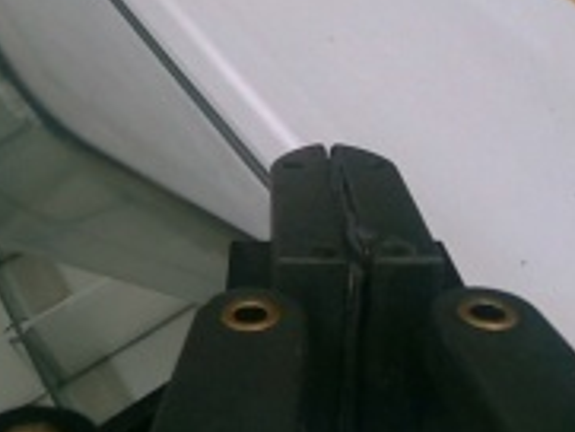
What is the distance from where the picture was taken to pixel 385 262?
79mm

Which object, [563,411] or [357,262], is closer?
[563,411]

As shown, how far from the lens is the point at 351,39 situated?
287 mm

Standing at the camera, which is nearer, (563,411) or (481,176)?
(563,411)

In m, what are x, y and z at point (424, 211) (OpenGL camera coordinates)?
(0.047, 0.002, -0.243)

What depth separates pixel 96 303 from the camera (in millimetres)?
184

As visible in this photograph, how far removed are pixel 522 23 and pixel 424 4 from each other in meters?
0.043

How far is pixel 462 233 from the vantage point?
0.238 m

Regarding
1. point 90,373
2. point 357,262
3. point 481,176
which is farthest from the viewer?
point 481,176

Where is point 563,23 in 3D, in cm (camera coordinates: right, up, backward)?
(11.9, 8.3, -29.5)

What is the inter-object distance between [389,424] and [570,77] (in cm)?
23.6

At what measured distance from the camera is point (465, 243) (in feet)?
0.776

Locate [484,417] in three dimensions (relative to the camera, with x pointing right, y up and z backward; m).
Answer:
(0.016, -0.017, -0.060)

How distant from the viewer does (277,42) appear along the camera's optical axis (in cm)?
28.4

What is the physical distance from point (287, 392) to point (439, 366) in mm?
17

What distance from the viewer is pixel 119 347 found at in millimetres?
211

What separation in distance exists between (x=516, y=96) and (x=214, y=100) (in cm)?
11.9

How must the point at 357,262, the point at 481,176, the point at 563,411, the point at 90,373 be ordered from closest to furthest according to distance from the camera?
the point at 563,411, the point at 357,262, the point at 90,373, the point at 481,176

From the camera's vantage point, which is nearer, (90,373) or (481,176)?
(90,373)

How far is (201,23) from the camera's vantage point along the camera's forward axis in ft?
0.947

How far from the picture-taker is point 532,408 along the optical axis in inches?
2.32

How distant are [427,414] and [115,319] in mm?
135

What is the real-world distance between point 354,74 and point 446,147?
0.048 meters
